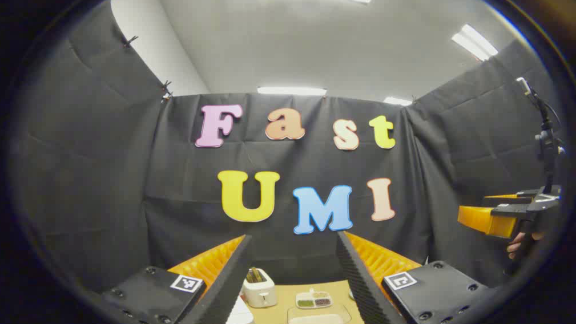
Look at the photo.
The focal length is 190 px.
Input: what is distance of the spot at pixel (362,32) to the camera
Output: about 1.69 metres
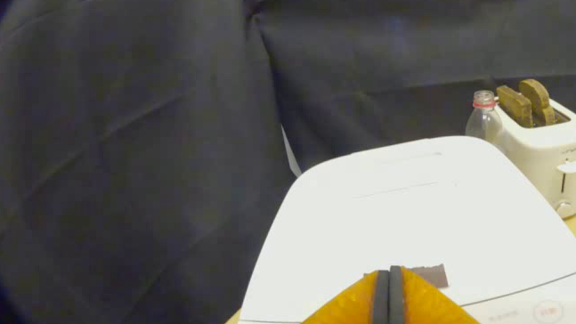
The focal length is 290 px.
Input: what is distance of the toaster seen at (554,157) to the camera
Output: about 0.26 metres
